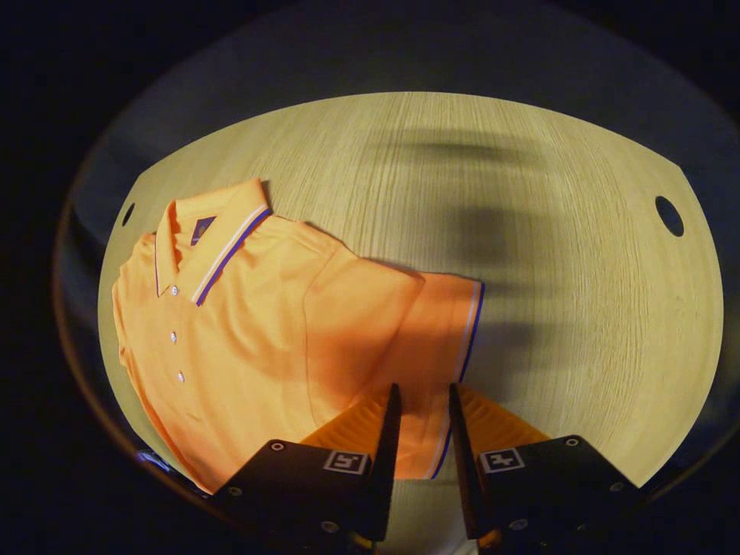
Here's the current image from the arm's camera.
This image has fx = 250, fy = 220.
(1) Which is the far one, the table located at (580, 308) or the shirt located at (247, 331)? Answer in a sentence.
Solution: The more distant is the shirt.
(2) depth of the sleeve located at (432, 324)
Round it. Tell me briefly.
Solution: Roughly 14 cm.
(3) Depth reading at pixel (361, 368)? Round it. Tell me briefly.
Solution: 14 cm or so.
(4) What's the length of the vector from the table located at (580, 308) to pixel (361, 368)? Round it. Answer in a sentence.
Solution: I get 15 cm.
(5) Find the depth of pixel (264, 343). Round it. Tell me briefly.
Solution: About 15 cm from the camera.
